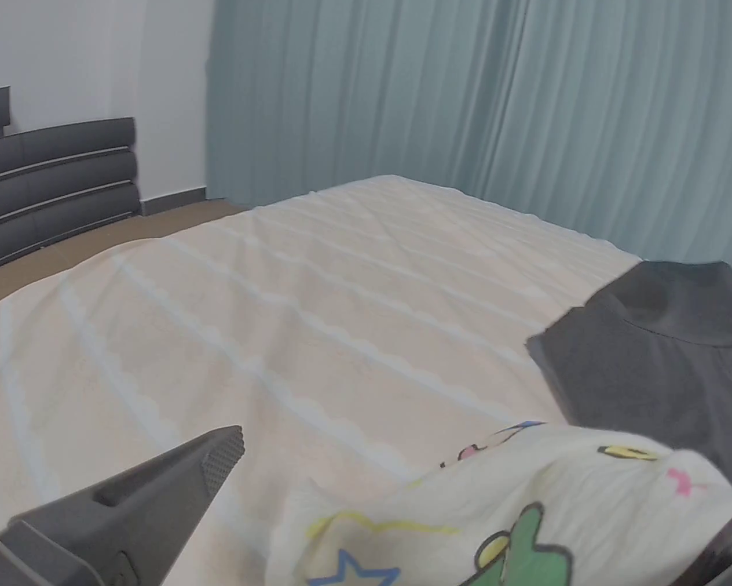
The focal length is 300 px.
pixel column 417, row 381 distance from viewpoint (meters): 0.221
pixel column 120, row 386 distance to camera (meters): 0.168
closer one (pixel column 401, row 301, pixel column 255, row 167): pixel column 401, row 301
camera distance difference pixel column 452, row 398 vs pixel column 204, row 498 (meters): 0.138
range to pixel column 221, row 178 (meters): 1.736
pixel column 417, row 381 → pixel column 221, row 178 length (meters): 1.959
